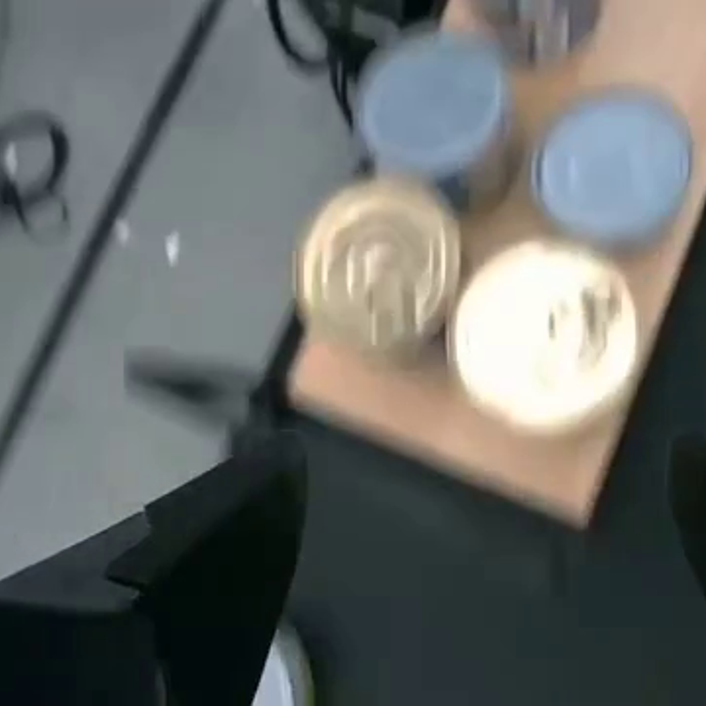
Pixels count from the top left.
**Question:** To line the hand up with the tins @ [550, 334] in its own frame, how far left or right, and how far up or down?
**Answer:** 4.4 cm to the right and 3.0 cm down

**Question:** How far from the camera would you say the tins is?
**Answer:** about 28.1 cm

